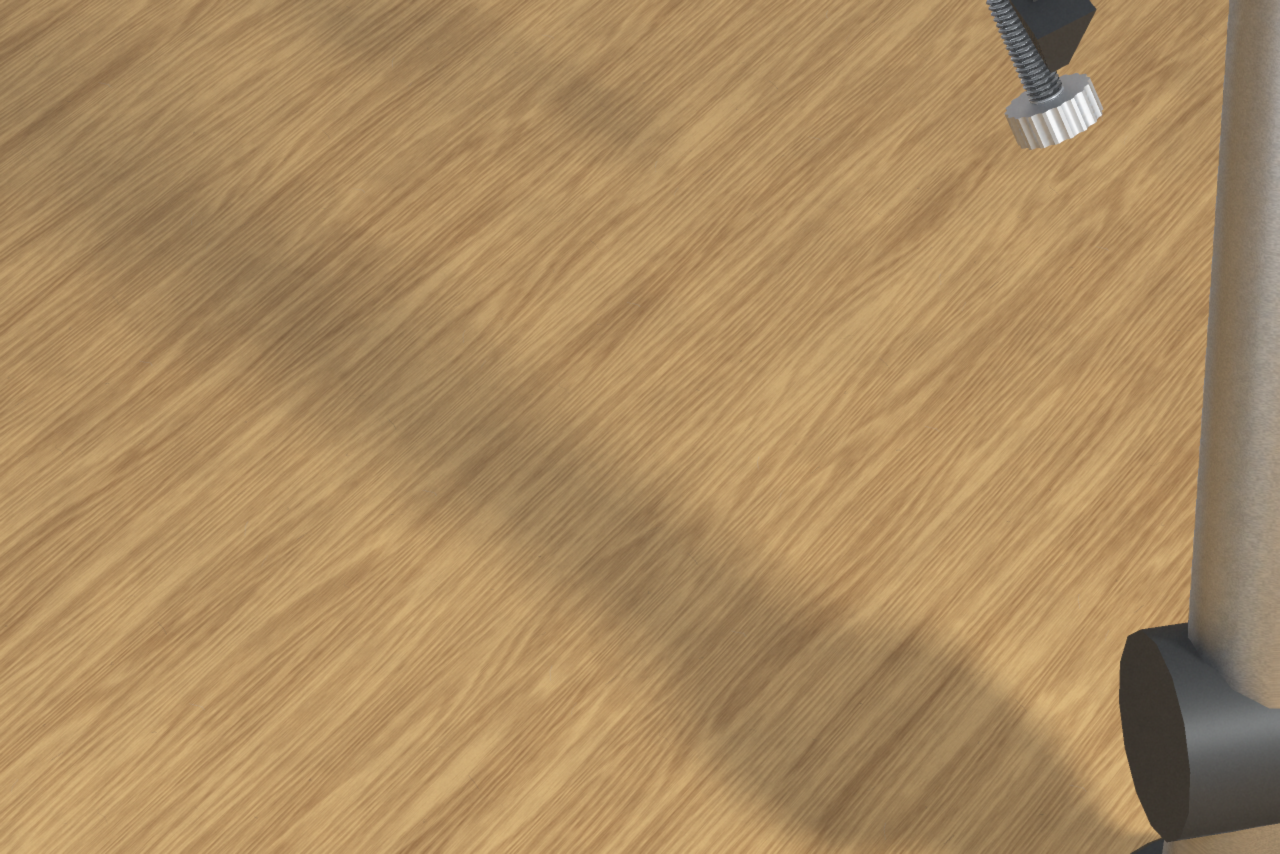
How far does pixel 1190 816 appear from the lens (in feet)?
5.108

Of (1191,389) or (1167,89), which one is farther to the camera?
(1167,89)

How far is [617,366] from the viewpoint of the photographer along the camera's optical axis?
205.3 centimetres

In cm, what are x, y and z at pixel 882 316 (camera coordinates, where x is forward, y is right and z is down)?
(208.9, 14.1, -6.4)

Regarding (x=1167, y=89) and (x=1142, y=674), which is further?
(x=1167, y=89)

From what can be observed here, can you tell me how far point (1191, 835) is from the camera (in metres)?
1.572

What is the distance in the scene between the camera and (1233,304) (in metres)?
1.462

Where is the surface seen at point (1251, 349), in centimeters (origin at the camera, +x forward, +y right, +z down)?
(146.5, 25.0, -3.2)

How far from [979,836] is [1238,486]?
335mm

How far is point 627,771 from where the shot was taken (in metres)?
1.806

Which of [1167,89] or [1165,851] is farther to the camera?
[1167,89]

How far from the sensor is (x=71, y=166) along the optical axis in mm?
2200

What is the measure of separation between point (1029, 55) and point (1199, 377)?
28.1cm

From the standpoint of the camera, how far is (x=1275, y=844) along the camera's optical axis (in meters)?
1.599

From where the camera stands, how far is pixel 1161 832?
5.242 ft

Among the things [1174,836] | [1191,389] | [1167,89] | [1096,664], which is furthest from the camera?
[1167,89]

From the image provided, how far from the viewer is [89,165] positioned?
7.219 ft

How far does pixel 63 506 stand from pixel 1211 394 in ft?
2.370

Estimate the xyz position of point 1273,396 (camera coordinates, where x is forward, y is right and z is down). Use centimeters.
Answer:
(147.0, 26.0, -1.3)

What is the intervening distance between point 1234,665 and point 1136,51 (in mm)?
832

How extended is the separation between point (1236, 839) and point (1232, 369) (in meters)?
0.242

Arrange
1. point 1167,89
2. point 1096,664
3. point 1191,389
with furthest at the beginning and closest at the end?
point 1167,89 > point 1191,389 > point 1096,664

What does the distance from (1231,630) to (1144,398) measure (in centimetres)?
50.6
